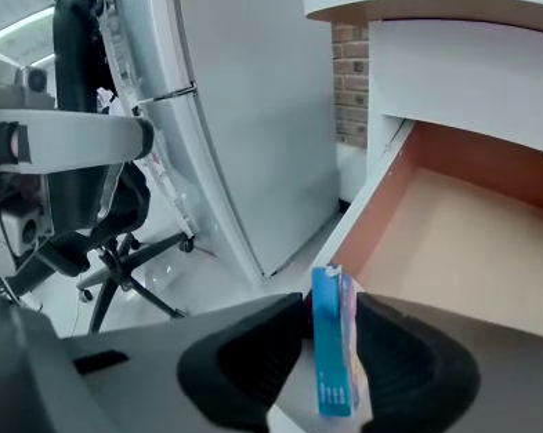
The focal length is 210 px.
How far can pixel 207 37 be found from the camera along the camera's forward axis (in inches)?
13.27

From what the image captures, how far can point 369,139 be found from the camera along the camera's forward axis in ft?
0.561

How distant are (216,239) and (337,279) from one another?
65.8 cm

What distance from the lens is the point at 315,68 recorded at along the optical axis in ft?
1.775

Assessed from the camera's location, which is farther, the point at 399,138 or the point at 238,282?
the point at 238,282

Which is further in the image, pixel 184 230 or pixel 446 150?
pixel 184 230

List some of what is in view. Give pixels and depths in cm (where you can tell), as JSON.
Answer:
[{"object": "drawer", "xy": [482, 244], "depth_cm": 15.5}, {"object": "thin blue box", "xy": [332, 342]}]

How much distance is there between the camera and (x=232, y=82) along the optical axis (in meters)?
0.417

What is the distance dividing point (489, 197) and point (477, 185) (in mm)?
23

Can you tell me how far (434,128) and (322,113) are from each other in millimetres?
539

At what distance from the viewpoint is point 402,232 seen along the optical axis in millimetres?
209

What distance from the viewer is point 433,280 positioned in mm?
170

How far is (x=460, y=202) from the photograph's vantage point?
185 millimetres

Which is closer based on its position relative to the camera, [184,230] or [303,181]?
[303,181]

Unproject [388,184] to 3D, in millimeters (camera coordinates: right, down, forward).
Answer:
(113, -31, 178)

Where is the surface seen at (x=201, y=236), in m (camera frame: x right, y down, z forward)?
(-0.320, 0.092, 0.972)

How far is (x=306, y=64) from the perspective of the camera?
51.1cm

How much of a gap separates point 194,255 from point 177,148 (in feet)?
2.049
